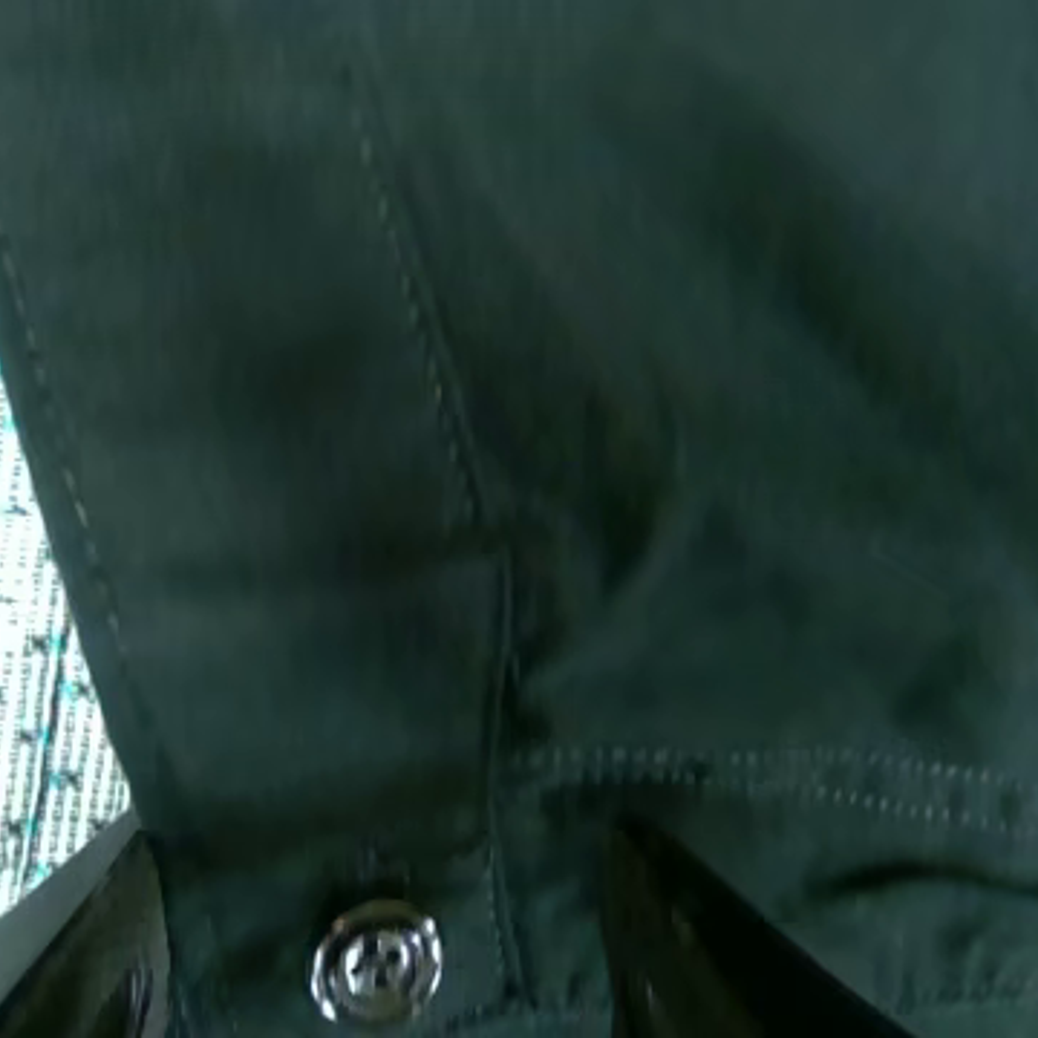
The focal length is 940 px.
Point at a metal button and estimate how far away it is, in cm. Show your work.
Location: (379, 950)
Edges: (315, 961), (439, 961)
Span in pixels = 439 - 315 = 124 px
True span ≈ 1.5 cm
Distance from the camera = focal length × true span / span in pixels = 940 × 1.5 / 124 = 11.4 cm
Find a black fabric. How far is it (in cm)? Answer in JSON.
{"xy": [661, 370], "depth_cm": 11.1}
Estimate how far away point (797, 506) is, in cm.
11.8
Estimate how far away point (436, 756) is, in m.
0.109
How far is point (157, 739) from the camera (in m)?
0.101
